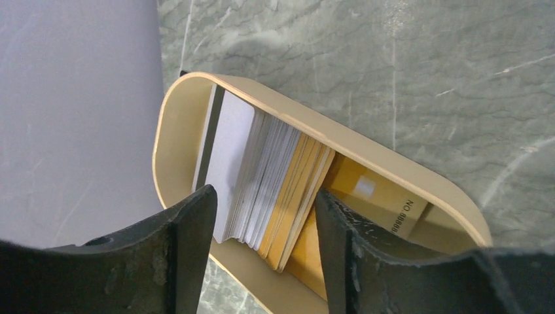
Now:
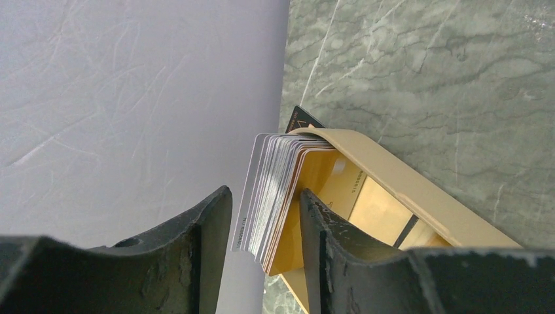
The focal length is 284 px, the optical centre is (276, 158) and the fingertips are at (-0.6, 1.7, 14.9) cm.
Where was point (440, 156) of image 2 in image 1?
[304, 81]
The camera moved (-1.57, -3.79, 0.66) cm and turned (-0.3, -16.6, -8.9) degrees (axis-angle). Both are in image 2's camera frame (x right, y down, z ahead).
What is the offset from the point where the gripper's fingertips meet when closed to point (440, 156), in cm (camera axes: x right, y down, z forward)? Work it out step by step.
Same point in image 1: (304, 81)
Lens distortion: small
With the camera's turn undone = (304, 81) rotated by (0.3, 16.6, 8.9) degrees = (405, 86)
Disparity in y = 86 - 156 = -70 px
Pixels from centre = 86 - 158 = -72 px
Depth = (focal length * move down - pixels from centre * move ahead) / disparity = (284 * (-3.79) - (-72) * 0.66) / (-70) = (-1076.36 - (-47.52)) / (-70) = -1028.84 / (-70) = 14.7 cm
Right of the camera = (x - centre x) * depth / focal length = (440 - 276) * 14.7 / 284 = 8.5 cm
Down from the camera = (y - centre y) * depth / focal length = (156 - 158) * 14.7 / 284 = -0.1 cm
From the fingertips = (right, down, depth) - fingertips = (8.5, -0.1, 14.7) - (-0.6, 1.7, 14.9) = (9.1, -1.8, -0.2) cm
Is that point where the fingertips would close? no
